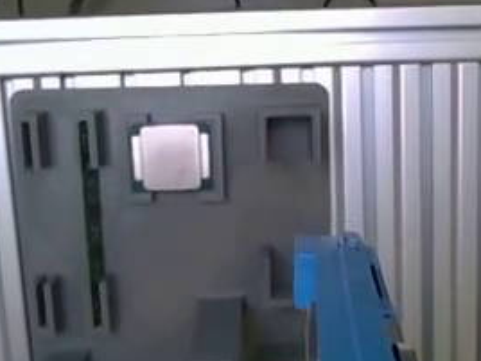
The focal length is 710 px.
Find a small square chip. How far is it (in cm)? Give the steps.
Location: (169, 160)
Opposite edges: (131, 160), (210, 155)
Span in the image = √((210 - 131)² + (160 - 155)²) = 79 px
Real span ≈ 5.1 cm
Distance from the camera = focal length × real span / span in the image = 710 × 5.1 / 79 = 45.8 cm
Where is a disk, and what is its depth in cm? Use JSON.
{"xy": [347, 358], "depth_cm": 15.8}
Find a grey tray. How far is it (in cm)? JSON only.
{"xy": [169, 268], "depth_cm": 47.8}
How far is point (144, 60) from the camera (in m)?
0.467
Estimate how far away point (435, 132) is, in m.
0.487
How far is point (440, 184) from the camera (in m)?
0.491
